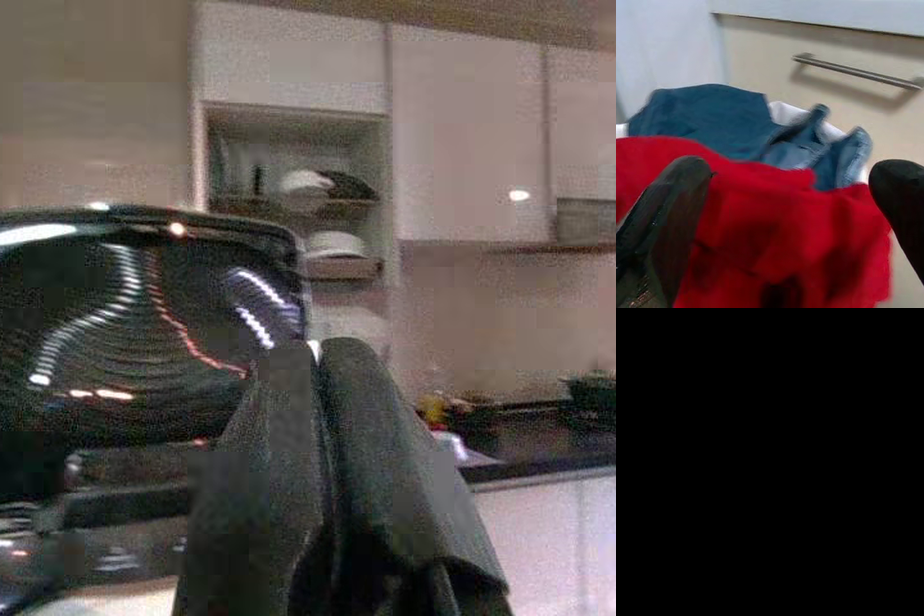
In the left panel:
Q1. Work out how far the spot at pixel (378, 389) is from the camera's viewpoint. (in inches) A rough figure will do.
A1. 3 inches

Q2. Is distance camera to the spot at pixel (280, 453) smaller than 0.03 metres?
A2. no

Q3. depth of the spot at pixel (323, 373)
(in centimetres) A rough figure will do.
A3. 8 centimetres

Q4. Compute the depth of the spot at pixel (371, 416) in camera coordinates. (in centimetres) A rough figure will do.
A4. 7 centimetres

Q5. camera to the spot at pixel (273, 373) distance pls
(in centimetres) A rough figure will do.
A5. 8 centimetres

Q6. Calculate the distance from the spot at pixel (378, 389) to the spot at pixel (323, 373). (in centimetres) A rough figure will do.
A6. 1 centimetre

